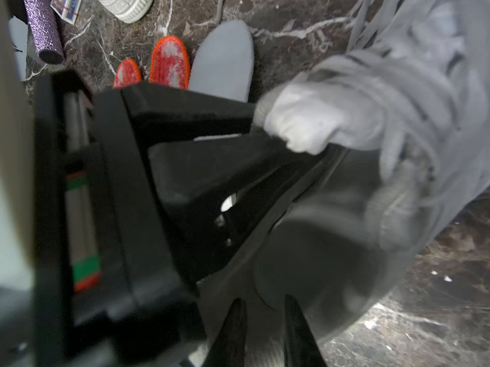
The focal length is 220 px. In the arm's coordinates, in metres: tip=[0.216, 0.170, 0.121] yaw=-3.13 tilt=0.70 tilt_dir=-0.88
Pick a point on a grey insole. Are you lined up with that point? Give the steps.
Grey insole: at (223, 60)
Going straight down, the gripper lands at: (320, 252)
Gap right in the picture ≈ -0.095 m
Gap up in the picture ≈ 0.178 m
Picture right, in the arm's axes = (cos(yaw), sin(yaw)) = (cos(-3.13), sin(-3.13)) = (-1.000, -0.012)
Picture up, in the arm's axes = (-sin(yaw), cos(yaw)) = (0.012, -1.000)
Move = gap right × picture right + gap up × picture up = -0.095 × (-1.000, -0.012) + 0.178 × (0.012, -1.000) = (0.097, -0.177) m
New position = tip + move = (0.216, 0.170) + (0.097, -0.177) = (0.313, -0.007) m
Distance to move = √(0.097² + (-0.177)²) = 0.202 m
Lined up (within 0.02 m)? 0.202 ≥ 0.02, so no
